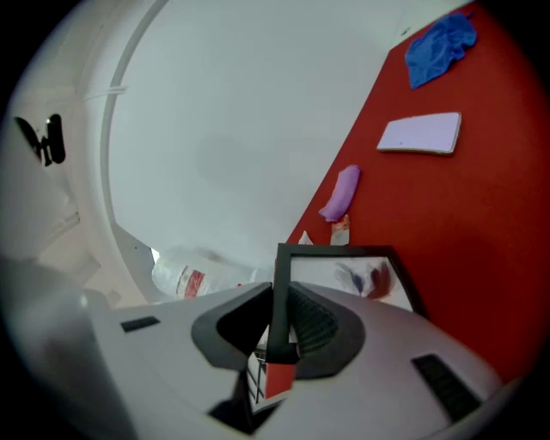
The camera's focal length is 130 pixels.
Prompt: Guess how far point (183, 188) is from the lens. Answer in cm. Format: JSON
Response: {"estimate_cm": 54.2}

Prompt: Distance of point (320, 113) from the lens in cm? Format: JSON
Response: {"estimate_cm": 38.3}

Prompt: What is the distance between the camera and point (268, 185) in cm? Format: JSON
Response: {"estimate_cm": 52.2}

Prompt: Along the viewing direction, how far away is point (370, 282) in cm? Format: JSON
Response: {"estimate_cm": 12.0}

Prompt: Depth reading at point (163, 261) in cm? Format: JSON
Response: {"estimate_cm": 49.2}

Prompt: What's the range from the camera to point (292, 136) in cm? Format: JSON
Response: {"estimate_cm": 43.1}

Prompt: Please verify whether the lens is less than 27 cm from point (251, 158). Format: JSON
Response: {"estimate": false}

